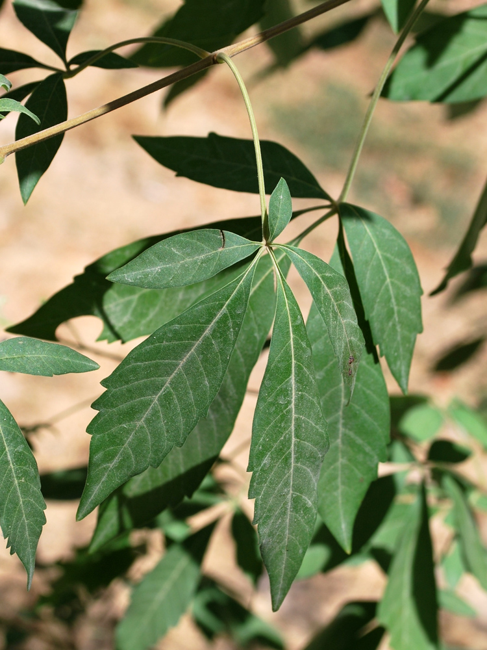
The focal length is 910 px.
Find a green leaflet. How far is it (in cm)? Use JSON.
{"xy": [287, 448], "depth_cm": 23.2}
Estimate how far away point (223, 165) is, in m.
0.30
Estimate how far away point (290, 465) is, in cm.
23.1
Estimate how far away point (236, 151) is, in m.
0.30
